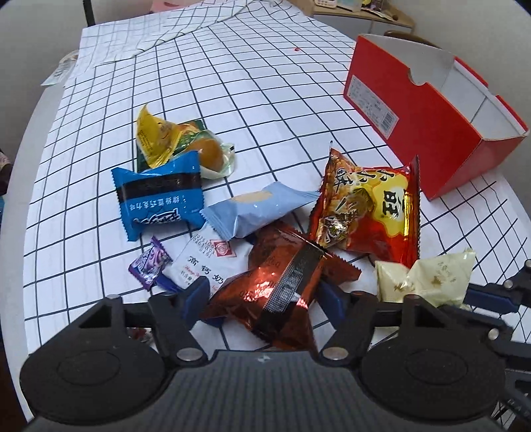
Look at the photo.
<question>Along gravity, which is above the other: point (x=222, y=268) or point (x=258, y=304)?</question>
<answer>point (x=258, y=304)</answer>
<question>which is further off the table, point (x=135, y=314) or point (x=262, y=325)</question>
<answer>point (x=135, y=314)</answer>
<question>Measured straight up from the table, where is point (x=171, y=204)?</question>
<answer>approx. 0.030 m</answer>
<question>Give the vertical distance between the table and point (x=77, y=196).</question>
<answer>approx. 0.000 m</answer>
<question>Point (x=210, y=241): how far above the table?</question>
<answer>approx. 0.018 m</answer>
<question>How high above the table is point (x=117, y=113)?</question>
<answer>approx. 0.000 m</answer>
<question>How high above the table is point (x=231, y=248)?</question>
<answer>approx. 0.019 m</answer>
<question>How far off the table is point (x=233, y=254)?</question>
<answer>approx. 0.018 m</answer>
